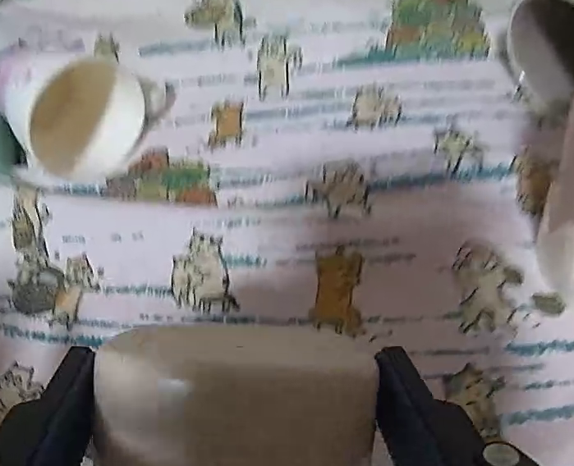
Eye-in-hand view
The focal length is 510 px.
How far does the point at (346, 464) lie from the point of view of this shot? Tell me briefly.
9.4 centimetres or so.
For this image, determine the depth of the point at (564, 9). Tell me briefly.
About 25.9 centimetres.
Distance of the cat-print cloth at pixel (319, 196) from the lens? Tell me briefly. (Use "can't see it" if it's out of view.)
25.6 centimetres.
